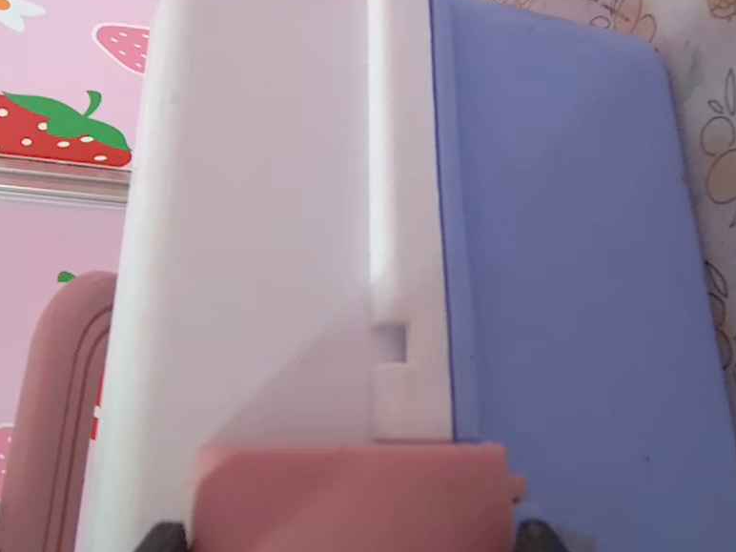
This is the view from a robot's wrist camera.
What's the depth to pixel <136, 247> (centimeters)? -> I'd estimate 11.8 cm.
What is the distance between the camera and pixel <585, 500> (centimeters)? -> Estimated at 12.5 cm.
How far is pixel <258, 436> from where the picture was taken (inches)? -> Roughly 4.4 in from the viewpoint.
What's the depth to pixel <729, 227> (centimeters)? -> Somewhere near 14.6 cm.
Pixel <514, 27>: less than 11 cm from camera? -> No
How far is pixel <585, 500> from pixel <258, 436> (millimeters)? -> Around 61 mm, point to point.
